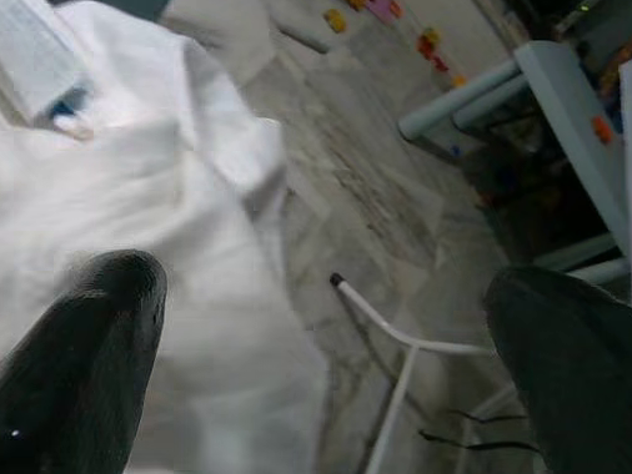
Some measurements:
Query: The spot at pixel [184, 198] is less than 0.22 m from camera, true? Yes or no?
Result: Yes.
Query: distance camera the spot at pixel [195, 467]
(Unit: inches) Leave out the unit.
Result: 5.3
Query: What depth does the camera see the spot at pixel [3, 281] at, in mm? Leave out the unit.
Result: 105
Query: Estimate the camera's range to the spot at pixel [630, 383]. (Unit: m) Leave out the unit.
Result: 0.065
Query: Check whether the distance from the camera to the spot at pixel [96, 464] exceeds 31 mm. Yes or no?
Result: Yes.
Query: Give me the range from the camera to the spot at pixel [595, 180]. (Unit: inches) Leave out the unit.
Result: 47.4
